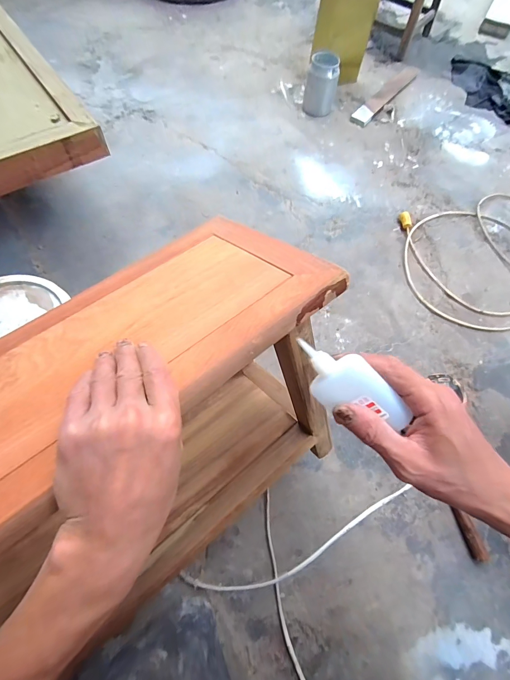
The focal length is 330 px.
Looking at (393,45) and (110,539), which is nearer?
(110,539)

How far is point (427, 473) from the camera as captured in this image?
0.239 meters

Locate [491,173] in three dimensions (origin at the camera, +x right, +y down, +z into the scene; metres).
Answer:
(0.693, -0.488, 0.976)

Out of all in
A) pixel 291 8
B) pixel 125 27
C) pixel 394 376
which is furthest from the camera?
pixel 291 8

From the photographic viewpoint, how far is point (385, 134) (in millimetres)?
1036

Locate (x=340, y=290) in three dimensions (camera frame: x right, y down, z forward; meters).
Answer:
(0.084, -0.049, 0.329)

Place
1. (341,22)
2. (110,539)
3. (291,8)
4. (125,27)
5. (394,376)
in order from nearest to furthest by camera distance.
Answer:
(110,539)
(394,376)
(341,22)
(125,27)
(291,8)

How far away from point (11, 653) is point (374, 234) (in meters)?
0.921

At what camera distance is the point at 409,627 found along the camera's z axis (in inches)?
20.52

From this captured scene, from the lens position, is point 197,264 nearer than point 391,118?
Yes

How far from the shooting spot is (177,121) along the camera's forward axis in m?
0.992

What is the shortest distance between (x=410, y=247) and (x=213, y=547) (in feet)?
2.626

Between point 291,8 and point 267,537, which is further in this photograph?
point 291,8

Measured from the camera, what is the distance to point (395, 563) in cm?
55.7

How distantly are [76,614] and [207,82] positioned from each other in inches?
52.53

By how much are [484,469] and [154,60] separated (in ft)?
4.835

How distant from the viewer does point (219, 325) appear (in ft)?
1.008

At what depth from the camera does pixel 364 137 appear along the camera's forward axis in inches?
40.42

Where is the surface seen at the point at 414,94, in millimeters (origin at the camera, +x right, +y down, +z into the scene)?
(551, -846, 1149)

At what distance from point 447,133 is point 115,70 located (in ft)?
3.599

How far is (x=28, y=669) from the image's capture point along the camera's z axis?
0.648 feet

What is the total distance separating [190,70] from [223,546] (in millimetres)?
1396

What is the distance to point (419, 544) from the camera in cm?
56.8
